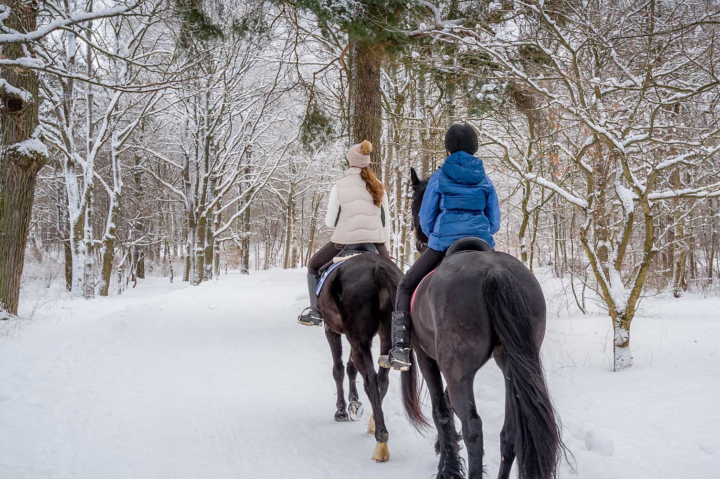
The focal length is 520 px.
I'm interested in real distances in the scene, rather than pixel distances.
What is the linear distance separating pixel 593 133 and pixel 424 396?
4.41 meters

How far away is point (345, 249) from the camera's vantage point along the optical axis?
19.5ft

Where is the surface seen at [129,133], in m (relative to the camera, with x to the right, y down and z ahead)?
(-8.21, -3.80, 19.29)

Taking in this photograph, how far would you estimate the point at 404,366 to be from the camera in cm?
422

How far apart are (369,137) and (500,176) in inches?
503

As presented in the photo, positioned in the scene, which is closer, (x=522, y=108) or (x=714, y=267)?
(x=522, y=108)

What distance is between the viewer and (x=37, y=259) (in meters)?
35.1

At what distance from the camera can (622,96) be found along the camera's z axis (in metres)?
8.46

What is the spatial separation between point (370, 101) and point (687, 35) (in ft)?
16.7

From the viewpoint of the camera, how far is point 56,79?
1865 centimetres

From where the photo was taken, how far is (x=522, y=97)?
10.3 metres

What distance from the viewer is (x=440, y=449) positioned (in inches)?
165

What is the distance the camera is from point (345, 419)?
5.81 m

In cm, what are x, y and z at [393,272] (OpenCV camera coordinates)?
(35, 33, 519)

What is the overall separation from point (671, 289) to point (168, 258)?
33.2 metres

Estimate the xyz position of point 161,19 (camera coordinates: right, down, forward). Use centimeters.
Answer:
(-304, -339, 827)

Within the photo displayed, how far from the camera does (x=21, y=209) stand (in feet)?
33.6

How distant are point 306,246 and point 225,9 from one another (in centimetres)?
4700

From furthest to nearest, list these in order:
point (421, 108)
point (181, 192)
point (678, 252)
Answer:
point (181, 192) → point (678, 252) → point (421, 108)

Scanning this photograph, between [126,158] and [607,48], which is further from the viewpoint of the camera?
[126,158]

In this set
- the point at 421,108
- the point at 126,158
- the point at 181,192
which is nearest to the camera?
the point at 421,108

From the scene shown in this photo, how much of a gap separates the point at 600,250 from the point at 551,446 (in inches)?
392

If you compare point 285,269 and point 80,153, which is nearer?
point 80,153
